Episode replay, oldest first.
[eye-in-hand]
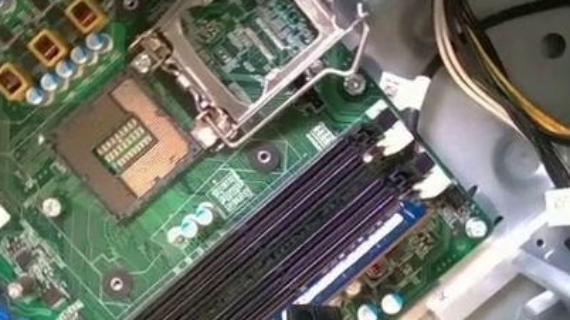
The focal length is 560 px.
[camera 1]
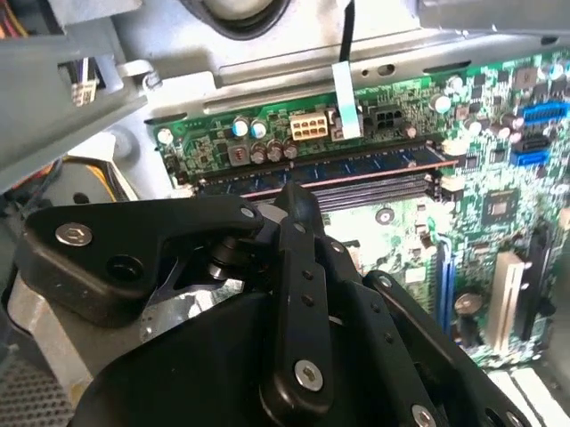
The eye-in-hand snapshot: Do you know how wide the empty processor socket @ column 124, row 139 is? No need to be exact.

4 cm

